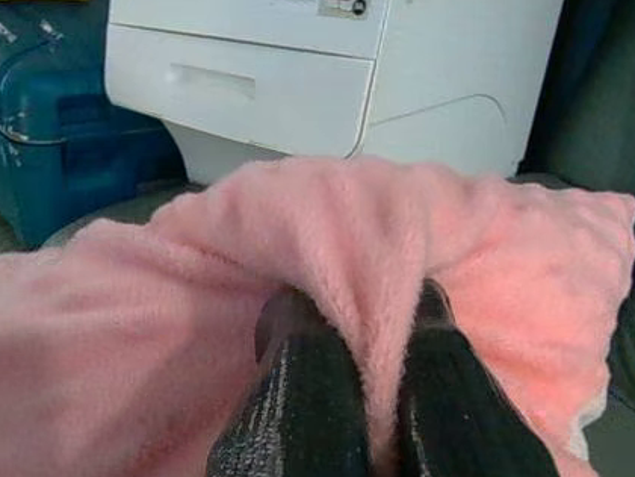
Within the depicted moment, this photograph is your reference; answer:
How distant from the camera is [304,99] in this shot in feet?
1.68

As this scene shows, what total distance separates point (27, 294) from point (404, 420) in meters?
0.10

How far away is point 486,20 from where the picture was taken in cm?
58.4

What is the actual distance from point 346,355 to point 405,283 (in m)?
0.01

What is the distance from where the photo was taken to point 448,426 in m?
0.06

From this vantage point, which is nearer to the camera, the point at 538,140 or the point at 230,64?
the point at 230,64

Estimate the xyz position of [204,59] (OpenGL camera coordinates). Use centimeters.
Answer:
(-10.6, 16.8, -58.9)

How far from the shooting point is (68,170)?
0.75m

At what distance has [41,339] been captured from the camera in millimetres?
116

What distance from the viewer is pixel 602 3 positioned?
0.78 m

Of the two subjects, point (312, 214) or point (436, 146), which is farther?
point (436, 146)

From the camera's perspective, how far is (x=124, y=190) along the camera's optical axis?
2.614 ft

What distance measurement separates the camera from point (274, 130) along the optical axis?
538 mm

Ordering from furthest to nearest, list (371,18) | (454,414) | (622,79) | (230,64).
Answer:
(622,79) → (230,64) → (371,18) → (454,414)

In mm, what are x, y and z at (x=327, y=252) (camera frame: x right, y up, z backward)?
(1, -2, -89)

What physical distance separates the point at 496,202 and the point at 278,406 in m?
0.08

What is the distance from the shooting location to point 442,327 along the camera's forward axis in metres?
0.07

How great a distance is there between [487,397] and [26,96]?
2.453 feet

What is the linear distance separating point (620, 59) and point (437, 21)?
35.4 centimetres

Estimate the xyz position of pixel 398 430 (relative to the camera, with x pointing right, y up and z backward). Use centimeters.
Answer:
(0.9, -2.1, -6.7)

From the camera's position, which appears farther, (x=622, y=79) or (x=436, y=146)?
(x=622, y=79)

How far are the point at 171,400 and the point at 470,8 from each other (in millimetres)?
528

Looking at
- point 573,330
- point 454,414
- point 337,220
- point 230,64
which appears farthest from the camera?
point 230,64
